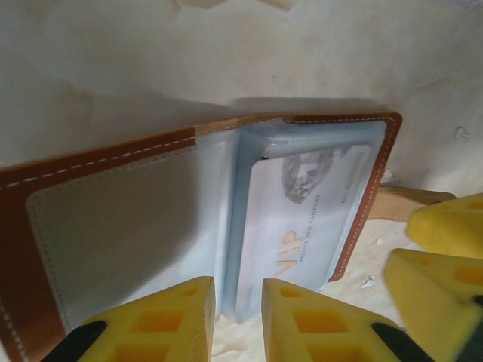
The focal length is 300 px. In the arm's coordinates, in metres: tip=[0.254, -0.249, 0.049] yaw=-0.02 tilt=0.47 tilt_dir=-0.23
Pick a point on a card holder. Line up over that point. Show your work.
Card holder: pixel (106, 226)
Spot straight below the gripper: (210, 243)
Gap right in the image: about -0.032 m
Gap up in the image: about 0.023 m
Image right, in the arm's axes = (cos(yaw), sin(yaw)) = (cos(-0.02), sin(-0.02)) = (1.000, -0.020)
Image up, in the arm's axes = (-sin(yaw), cos(yaw)) = (0.020, 1.000)
Move = gap right * image right + gap up * image up = -0.032 * (1.000, -0.020) + 0.023 * (0.020, 1.000) = (-0.032, 0.024) m
Target = tip + move = (0.254, -0.249) + (-0.032, 0.024) = (0.222, -0.225) m
Length of the move = sqrt((-0.032)^2 + 0.024^2) = 0.040 m
Already lined up (within 0.02 m)? 0.040 >= 0.02, so no
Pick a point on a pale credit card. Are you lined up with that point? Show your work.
Pale credit card: pixel (303, 194)
Spot straight below the gripper: (210, 243)
Gap right in the image: about 0.036 m
Gap up in the image: about 0.016 m
Image right, in the arm's axes = (cos(yaw), sin(yaw)) = (cos(-0.02), sin(-0.02)) = (1.000, -0.020)
Image up, in the arm's axes = (-sin(yaw), cos(yaw)) = (0.020, 1.000)
Move = gap right * image right + gap up * image up = 0.036 * (1.000, -0.020) + 0.016 * (0.020, 1.000) = (0.036, 0.015) m
Target = tip + move = (0.254, -0.249) + (0.036, 0.015) = (0.290, -0.234) m
Length of the move = sqrt(0.036^2 + 0.015^2) = 0.039 m
Lined up (within 0.02 m)? 0.039 >= 0.02, so no
